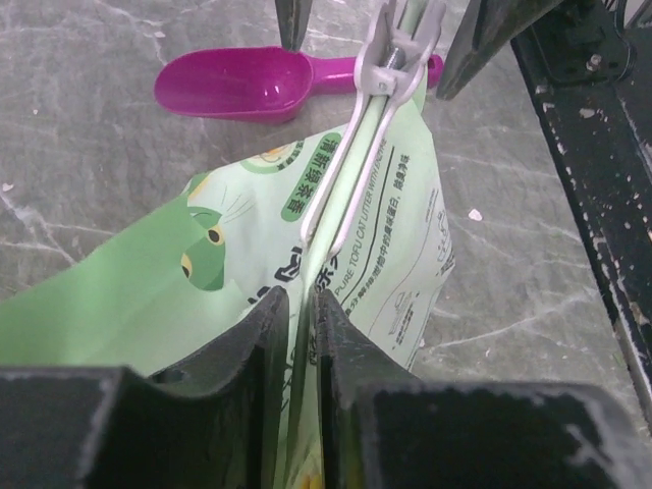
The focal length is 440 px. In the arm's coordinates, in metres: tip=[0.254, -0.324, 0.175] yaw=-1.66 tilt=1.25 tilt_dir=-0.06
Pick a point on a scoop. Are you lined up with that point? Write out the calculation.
Scoop: at (236, 84)
Going straight down, the gripper lands at: (332, 357)
Error right in the image ~ -0.074 m
Error up in the image ~ 0.209 m
Image right, in the arm's axes = (cos(yaw), sin(yaw)) = (cos(-1.66), sin(-1.66)) = (-0.089, -0.996)
Image up, in the arm's axes = (-sin(yaw), cos(yaw)) = (0.996, -0.089)
Move = error right * image right + error up * image up = -0.074 * (-0.089, -0.996) + 0.209 * (0.996, -0.089) = (0.215, 0.055) m
Target = tip + move = (0.254, -0.324) + (0.215, 0.055) = (0.469, -0.269) m
Length of the move = sqrt(0.215**2 + 0.055**2) = 0.222 m
Lined up (within 0.02 m)? 0.222 >= 0.02, so no
